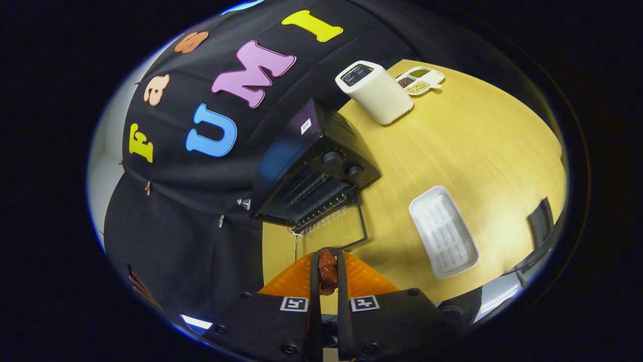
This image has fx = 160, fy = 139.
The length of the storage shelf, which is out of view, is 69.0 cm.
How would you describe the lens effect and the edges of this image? Strong fisheye distortion with dark edges
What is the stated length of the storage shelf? The stated length of the storage shelf is 69.0 cm.
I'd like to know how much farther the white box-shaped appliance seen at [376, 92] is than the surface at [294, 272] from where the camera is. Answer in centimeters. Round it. 21
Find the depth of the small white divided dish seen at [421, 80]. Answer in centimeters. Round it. 33
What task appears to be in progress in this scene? Moving a small reddish-brown item with a gripper
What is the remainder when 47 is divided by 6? The remainder is 5.
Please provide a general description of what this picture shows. A fisheye view shows a gripper holding a small reddish-brown item over a wooden table with a black toaster oven, a white appliance and a white tray, beside a black cloth bearing colorful letters.
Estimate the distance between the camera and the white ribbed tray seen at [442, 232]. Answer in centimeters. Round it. 22
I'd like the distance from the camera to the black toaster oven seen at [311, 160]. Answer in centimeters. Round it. 29
